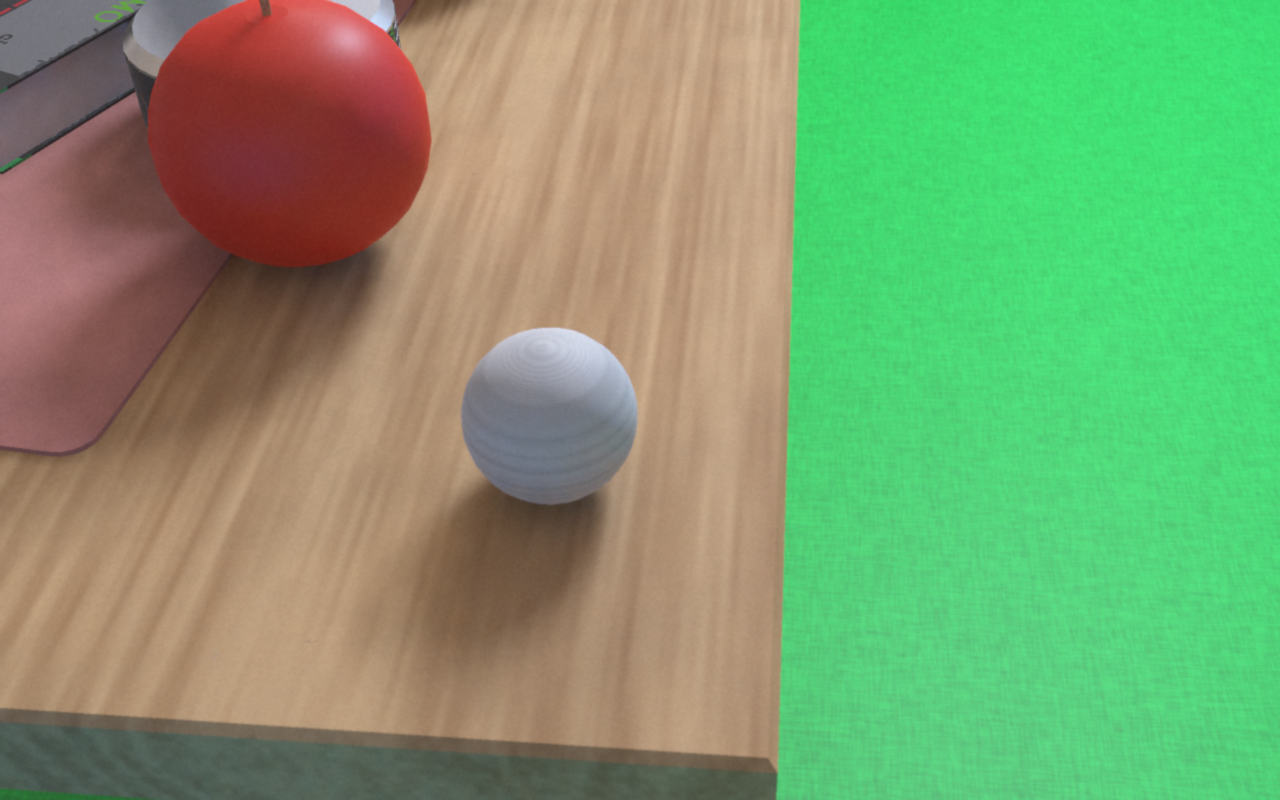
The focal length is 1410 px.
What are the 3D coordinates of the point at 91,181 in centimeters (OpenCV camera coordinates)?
(-17.0, -6.8, 43.5)

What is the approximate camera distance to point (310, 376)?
1.190 feet

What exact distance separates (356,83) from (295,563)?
0.411 feet

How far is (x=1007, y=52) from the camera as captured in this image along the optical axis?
1.832 meters

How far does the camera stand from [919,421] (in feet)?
4.249

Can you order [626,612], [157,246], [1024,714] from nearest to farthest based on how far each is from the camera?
[626,612]
[157,246]
[1024,714]

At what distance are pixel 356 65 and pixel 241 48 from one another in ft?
0.093

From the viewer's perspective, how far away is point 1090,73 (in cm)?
178.2

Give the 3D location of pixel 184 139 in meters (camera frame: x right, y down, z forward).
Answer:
(-0.115, -0.066, 0.355)

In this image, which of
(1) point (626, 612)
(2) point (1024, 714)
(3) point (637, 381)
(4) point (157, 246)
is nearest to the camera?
(1) point (626, 612)

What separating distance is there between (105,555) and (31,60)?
0.671ft

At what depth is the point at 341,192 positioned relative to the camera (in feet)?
1.182

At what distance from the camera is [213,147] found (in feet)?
1.153

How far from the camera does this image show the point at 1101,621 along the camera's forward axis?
1.111m

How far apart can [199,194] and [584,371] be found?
0.409 ft

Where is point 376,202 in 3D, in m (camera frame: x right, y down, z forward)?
(-0.069, -0.052, 0.369)

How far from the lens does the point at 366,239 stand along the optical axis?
380 mm

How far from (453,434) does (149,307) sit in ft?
0.338

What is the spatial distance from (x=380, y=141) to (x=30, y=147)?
0.155 meters

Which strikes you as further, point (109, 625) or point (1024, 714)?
point (1024, 714)

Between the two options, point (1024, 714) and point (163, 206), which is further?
point (1024, 714)

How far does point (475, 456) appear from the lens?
31.0cm

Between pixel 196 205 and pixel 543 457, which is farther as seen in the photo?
pixel 196 205
